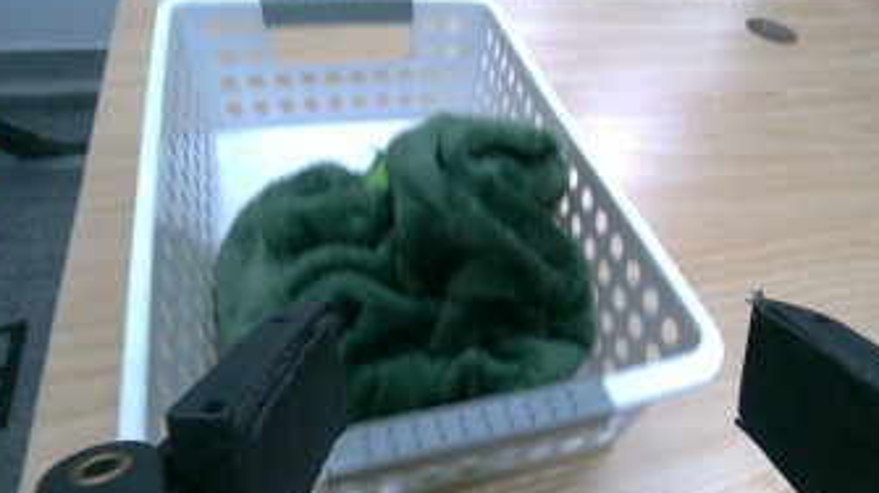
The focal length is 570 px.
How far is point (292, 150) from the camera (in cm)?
32.7
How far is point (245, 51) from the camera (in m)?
0.302
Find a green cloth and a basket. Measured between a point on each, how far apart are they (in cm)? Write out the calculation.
Green cloth: pixel (423, 242), depth ≈ 19.7 cm
Basket: pixel (253, 114), depth ≈ 32.7 cm
Difference in the image plane ≈ 14.3 cm
Depth difference = 32.7 - 19.7 = 13.0 cm
Straight-line distance = √(difference in the image plane² + depth difference²) = √(14.3² + 13.0²) = 19.3 cm
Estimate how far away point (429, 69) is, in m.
0.340
